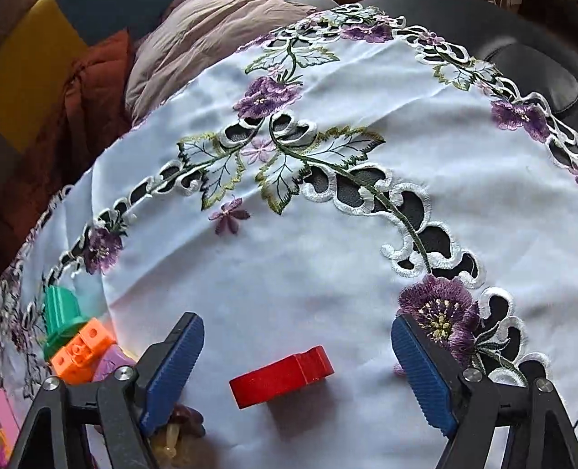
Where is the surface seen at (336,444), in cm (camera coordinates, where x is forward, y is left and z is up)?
(11.5, -2.4, -11.0)

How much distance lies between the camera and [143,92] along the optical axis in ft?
1.260

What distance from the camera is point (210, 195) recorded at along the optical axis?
20.5cm

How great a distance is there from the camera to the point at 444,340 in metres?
0.120

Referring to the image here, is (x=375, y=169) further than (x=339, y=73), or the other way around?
(x=339, y=73)

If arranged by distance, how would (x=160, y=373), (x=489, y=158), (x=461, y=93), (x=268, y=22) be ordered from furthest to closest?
(x=268, y=22), (x=461, y=93), (x=489, y=158), (x=160, y=373)

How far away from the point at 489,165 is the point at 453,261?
78mm

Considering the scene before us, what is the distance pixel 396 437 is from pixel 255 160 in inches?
8.11

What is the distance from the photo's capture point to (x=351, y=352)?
0.135 meters

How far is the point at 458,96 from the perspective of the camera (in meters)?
0.179

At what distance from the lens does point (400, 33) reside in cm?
23.2

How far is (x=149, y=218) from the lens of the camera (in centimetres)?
21.6

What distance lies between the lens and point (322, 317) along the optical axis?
14.8 centimetres

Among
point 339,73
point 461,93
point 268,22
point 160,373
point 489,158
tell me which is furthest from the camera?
point 268,22

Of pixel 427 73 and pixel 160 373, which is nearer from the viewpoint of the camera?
pixel 160 373

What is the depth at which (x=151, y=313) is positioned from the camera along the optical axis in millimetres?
181

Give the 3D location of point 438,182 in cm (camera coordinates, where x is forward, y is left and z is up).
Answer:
(15.7, -9.4, 3.3)

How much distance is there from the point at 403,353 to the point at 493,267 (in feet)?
0.267

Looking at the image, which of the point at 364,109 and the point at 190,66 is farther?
the point at 190,66

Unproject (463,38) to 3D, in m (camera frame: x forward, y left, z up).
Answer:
(0.211, -0.194, 0.224)

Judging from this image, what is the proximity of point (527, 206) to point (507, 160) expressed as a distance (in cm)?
3.7

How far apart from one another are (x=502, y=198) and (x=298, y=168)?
0.462 ft
